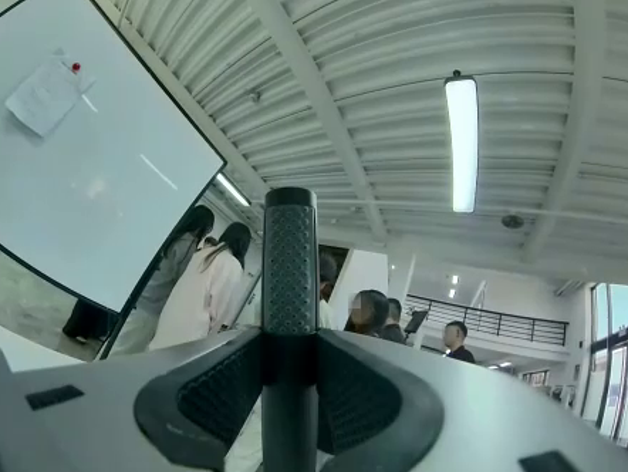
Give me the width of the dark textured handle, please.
About 1.0 inches, judging by the image.

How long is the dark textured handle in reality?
Approximately 2.8 inches.

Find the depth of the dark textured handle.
3.8 inches, roughly.

